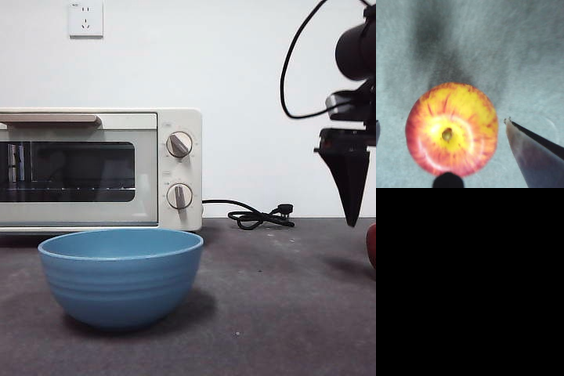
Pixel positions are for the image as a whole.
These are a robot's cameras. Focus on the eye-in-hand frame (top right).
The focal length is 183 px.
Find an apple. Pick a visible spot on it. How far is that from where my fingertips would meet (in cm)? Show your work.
Where the fingertips would meet: at (445, 125), depth ≈ 13.4 cm
Apple: at (451, 129), depth ≈ 12.5 cm
Ahead = object depth - fingertip depth = 12.5 - 13.4 = -0.9 cm
Right of the fingertips ≈ 0.4 cm
Down from the fingertips ≈ 0.1 cm
Distance = √(ahead² + right² + down²) = √((-0.9)² + 0.4² + 0.1²) = 1.0 cm
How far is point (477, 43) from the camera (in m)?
0.18
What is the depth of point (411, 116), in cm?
13.2
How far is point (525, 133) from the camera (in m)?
0.11
